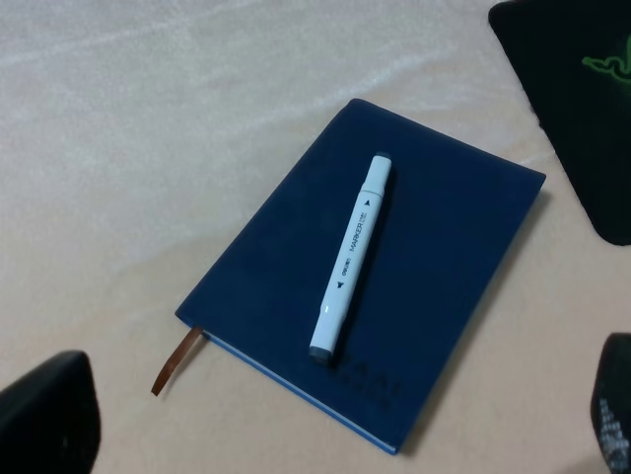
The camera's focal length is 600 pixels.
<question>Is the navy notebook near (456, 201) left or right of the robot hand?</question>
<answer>right</answer>
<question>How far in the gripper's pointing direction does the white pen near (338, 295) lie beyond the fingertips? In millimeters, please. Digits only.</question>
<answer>205</answer>
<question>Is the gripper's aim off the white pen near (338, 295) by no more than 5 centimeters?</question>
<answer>no</answer>
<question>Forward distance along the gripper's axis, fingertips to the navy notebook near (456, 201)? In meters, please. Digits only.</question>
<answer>0.272</answer>
